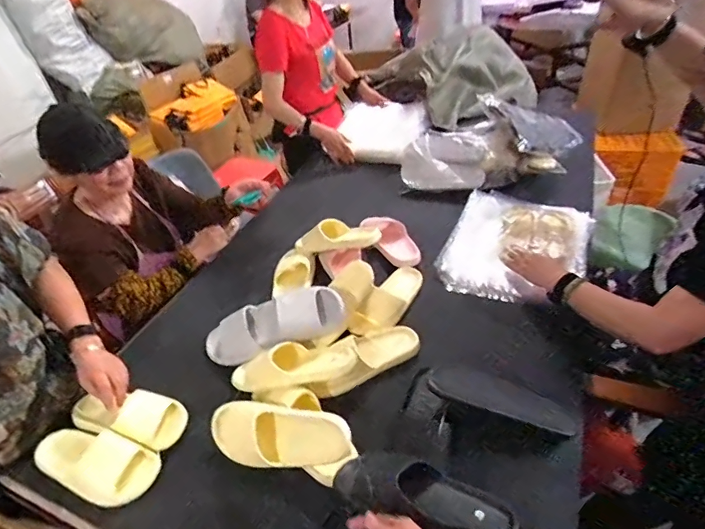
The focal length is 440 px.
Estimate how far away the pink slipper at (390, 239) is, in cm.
126.3
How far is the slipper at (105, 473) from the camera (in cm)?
82.9
